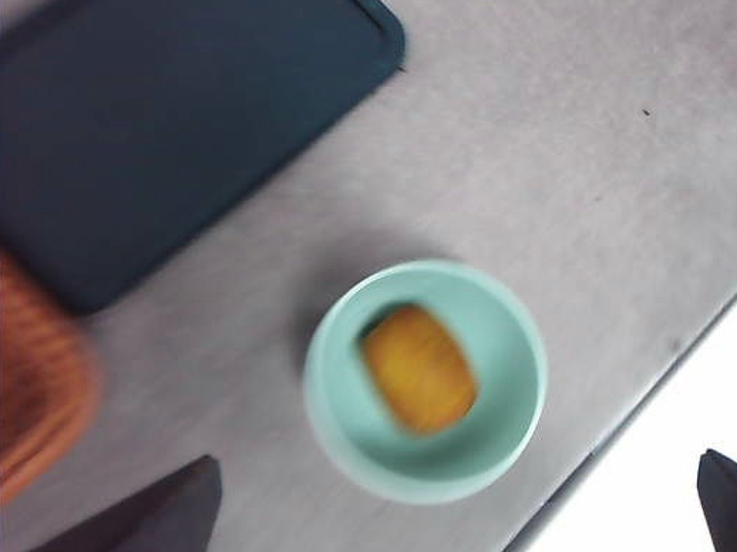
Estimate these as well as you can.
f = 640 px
Using clock directions with 12 straight ahead, is the wicker basket at (44, 363) nearer 9 o'clock or 3 o'clock for someone behind the camera facing the same way?
=> 9 o'clock
Relative to the wicker basket at (44, 363), is steering to the left a move toward or away from it?
=> toward
